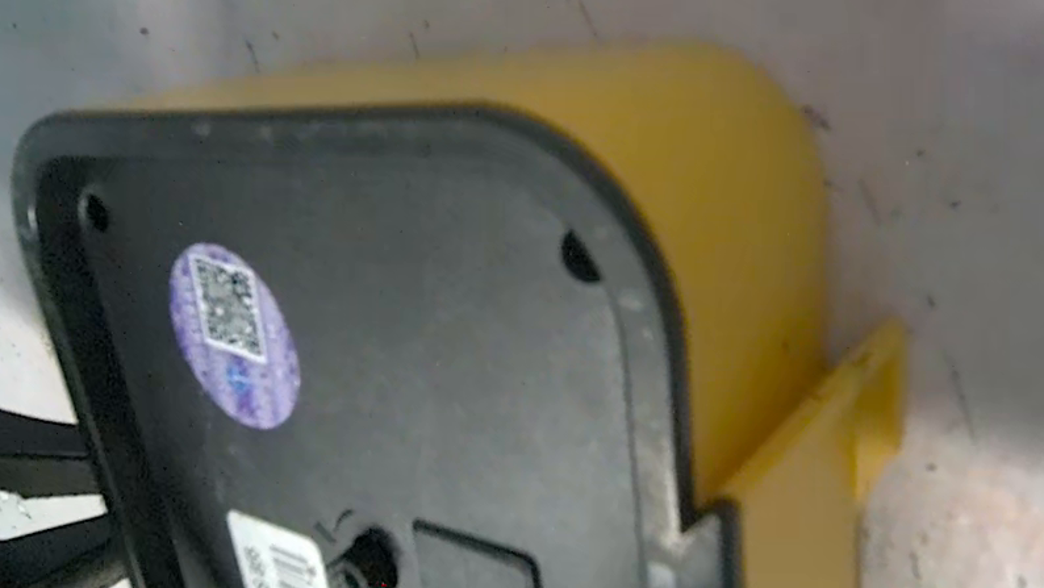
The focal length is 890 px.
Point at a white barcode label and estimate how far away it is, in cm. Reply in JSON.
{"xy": [282, 558], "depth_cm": 11.0}
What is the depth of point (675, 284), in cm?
7.0
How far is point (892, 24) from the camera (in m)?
0.09
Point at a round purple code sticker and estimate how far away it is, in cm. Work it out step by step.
Pixel: (229, 322)
Edge pixels: (189, 247), (277, 425)
Span in the image = sqrt((277 - 189)^2 + (425 - 247)^2) = 199 px
Physical span: about 2.2 cm
Depth = focal length * physical span / span in the image = 890 * 2.2 / 199 = 9.8 cm
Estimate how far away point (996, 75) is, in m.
0.09
